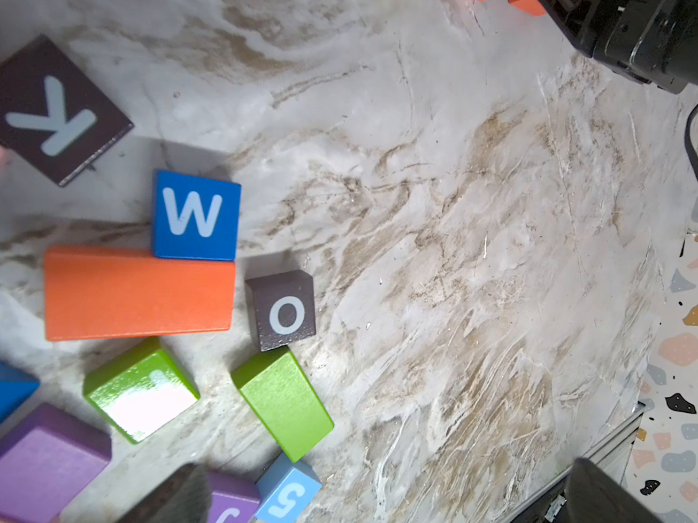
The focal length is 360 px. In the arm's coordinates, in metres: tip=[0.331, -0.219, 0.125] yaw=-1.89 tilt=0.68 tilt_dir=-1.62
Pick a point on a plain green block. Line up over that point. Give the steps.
Plain green block: pixel (271, 382)
Where the gripper would land: (262, 340)
Error right in the picture ≈ 0.002 m
Error up in the picture ≈ -0.022 m
Picture right, in the arm's axes = (cos(yaw), sin(yaw)) = (cos(-1.89), sin(-1.89)) = (-0.314, -0.949)
Picture up, in the arm's axes = (-sin(yaw), cos(yaw)) = (0.949, -0.314)
Move = error right * picture right + error up * picture up = 0.002 * (-0.314, -0.949) + (-0.022) * (0.949, -0.314) = (-0.022, 0.005) m
Goal = tip + move = (0.331, -0.219) + (-0.022, 0.005) = (0.309, -0.214) m
Distance to move = sqrt((-0.022)^2 + 0.005^2) = 0.023 m
Lined up before the move (within 0.02 m)? 0.023 >= 0.02, so no
